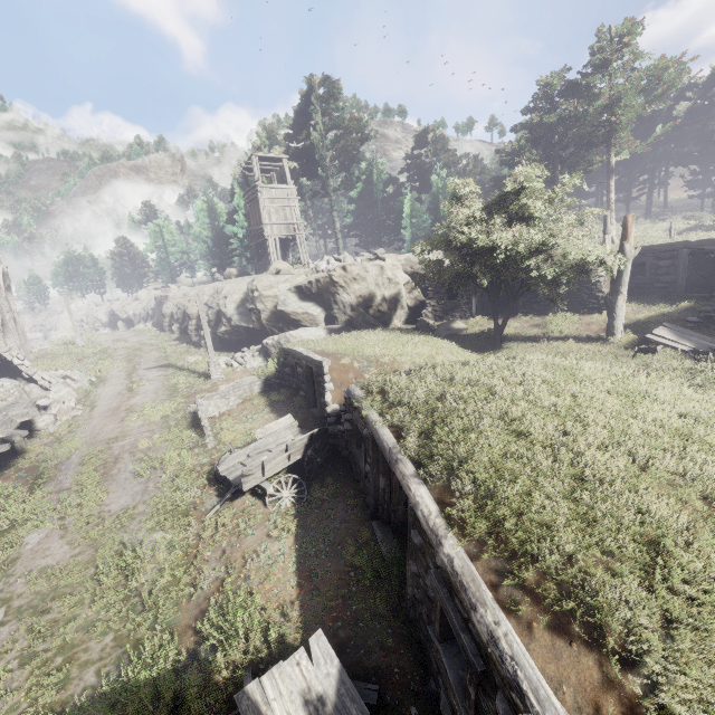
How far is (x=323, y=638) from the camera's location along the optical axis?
5621 mm

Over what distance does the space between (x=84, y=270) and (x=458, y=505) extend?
9245 cm

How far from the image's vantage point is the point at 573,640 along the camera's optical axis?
3.47 metres

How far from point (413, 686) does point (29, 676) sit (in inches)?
268

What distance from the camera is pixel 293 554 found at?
8.34 m

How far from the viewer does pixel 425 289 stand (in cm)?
2705

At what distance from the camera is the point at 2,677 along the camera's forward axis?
20.5 feet

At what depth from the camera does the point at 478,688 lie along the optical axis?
4203 mm

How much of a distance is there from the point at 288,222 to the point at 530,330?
67.4 ft

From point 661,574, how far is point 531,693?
1908mm

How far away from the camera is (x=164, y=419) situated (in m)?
15.5

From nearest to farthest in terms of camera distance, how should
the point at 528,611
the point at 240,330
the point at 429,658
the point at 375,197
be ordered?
the point at 528,611 → the point at 429,658 → the point at 240,330 → the point at 375,197

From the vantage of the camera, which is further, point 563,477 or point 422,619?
point 422,619

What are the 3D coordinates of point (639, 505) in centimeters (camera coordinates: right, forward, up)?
(356, 451, -187)

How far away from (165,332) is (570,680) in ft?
130

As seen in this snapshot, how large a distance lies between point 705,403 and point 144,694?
10.8m

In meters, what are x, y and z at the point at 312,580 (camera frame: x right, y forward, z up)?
(-0.98, 7.71, -4.81)

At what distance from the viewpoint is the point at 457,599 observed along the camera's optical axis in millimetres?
4586

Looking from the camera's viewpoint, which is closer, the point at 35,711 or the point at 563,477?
the point at 563,477

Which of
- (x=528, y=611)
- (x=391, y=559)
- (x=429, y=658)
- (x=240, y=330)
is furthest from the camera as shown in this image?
(x=240, y=330)

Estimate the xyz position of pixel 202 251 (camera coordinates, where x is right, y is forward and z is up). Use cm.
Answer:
(-2499, 5775, 1705)

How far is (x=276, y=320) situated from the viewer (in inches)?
876

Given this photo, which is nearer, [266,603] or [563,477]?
[563,477]
